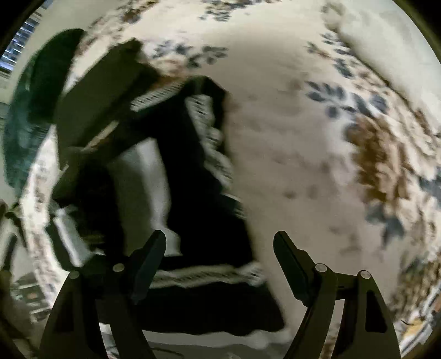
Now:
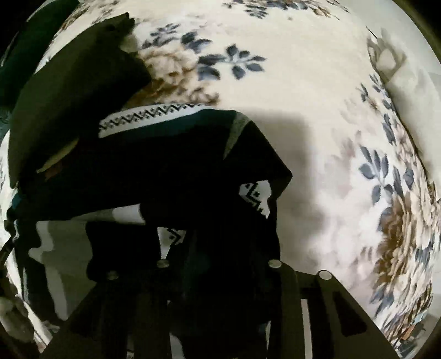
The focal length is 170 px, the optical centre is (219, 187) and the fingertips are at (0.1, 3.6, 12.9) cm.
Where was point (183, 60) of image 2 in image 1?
[178, 61]
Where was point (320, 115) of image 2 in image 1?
[267, 69]
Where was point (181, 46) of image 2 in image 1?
[175, 54]
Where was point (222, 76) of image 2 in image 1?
[202, 65]
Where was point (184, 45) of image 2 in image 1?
[177, 53]
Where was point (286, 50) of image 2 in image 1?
[244, 38]
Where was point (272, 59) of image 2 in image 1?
[233, 47]
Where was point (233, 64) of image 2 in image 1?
[207, 57]
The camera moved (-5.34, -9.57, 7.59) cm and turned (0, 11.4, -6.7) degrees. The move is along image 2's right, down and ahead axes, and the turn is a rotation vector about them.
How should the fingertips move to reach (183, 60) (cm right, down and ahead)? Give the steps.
Same point in image 1: (178, 61)
Lens distortion: too large to triangulate
Depth by eye ≈ 14.7 cm
Right of the camera ≈ -4.0 cm
Down from the camera ≈ -14.1 cm
From the fingertips = (right, down, depth) − fingertips = (-4.0, -14.1, 14.7) − (0.1, 3.6, 12.9) = (-4.1, -17.7, 1.8) cm
Between the fingers? no
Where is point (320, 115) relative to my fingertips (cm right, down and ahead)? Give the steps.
Same point in image 1: (267, 69)
Lens distortion: large, but it mostly cancels out here
With the camera's turn undone = (267, 69) rotated by (0, -11.4, 6.7) degrees = (245, 78)
Shift in x = 245 − 320 = -75 px
Pixels from centre = 245 − 219 = 26 px
Depth = (focal length × move right − pixels from centre × move ahead) / shift = (170 × (-5.34) − 26 × 7.59) / (-75) = (-907.8 − 197.34) / (-75) = -1105.14 / (-75) = 14.7 cm
Right of the camera ≈ 10.9 cm
Down from the camera ≈ -7.8 cm
From the fingertips = (right, down, depth) − fingertips = (10.9, -7.8, 14.7) − (0.1, 3.6, 12.9) = (10.8, -11.4, 1.8) cm
Between the fingers? no
